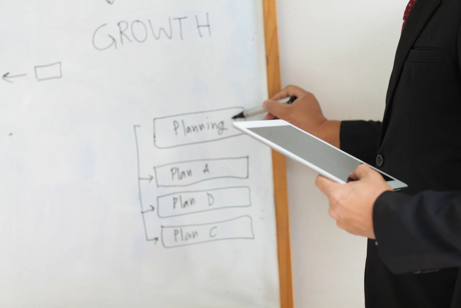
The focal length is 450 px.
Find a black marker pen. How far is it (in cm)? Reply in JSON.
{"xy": [262, 109], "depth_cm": 87.5}
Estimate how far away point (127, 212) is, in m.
0.895
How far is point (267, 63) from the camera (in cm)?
89.1
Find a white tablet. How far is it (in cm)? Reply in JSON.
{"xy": [308, 150], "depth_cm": 61.8}
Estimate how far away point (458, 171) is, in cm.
65.4
